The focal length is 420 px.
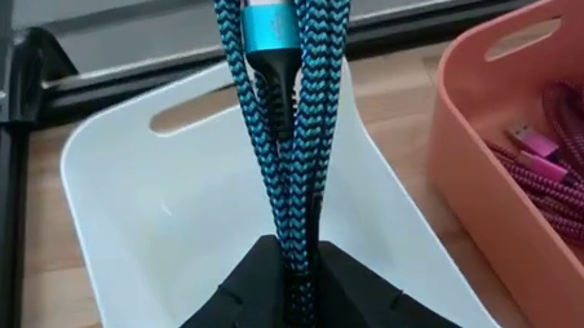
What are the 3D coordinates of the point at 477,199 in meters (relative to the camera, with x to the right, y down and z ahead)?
(0.087, 0.017, 0.201)

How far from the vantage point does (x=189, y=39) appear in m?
1.465

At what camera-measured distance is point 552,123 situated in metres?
0.263

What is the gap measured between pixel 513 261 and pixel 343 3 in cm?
15.9

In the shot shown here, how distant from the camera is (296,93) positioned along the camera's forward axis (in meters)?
0.096

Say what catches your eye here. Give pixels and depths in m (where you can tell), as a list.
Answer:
- teal braided USB cable [281,102]
- white bin [171,218]: 0.236 m

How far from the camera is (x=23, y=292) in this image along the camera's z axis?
22.7 cm

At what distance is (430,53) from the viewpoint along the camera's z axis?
0.300 m

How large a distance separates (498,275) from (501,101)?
0.108 m

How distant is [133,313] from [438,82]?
0.549 feet

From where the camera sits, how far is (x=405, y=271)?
0.221 meters

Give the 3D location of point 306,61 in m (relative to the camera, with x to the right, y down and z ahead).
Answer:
(0.003, -0.022, 0.092)

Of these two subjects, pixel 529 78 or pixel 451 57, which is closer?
pixel 451 57

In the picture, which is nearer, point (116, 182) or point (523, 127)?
point (116, 182)

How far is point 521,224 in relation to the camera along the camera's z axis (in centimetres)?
17.3

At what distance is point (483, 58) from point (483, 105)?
0.043m

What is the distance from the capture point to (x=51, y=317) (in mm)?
220

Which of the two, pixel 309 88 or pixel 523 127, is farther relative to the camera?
pixel 523 127
